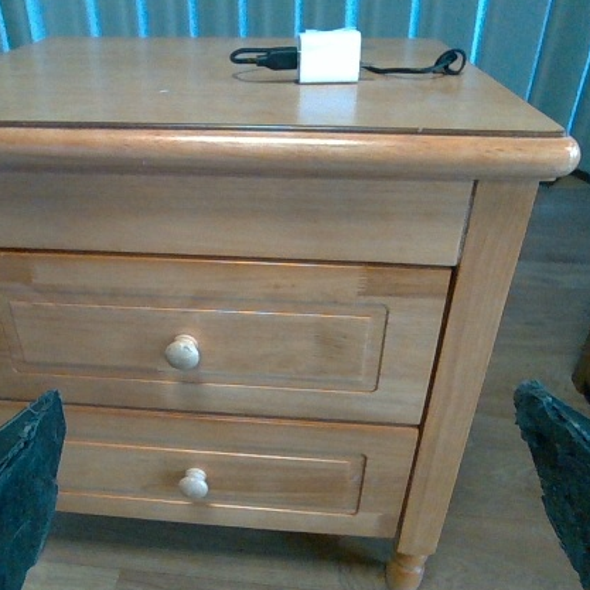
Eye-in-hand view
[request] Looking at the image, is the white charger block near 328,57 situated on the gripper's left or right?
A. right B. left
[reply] A.
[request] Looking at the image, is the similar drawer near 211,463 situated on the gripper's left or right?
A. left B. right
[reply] A.
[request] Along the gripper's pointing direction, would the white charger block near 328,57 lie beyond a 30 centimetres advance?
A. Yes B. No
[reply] A.
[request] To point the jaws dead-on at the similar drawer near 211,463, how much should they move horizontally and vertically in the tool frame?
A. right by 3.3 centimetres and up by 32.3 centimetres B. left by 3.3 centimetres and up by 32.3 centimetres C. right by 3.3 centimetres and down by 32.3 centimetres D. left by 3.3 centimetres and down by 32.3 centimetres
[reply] D.
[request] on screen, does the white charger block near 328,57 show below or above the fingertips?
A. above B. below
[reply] A.
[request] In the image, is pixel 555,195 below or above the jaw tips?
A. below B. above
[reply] B.
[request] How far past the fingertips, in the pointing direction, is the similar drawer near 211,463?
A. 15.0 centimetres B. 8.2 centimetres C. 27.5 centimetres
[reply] C.
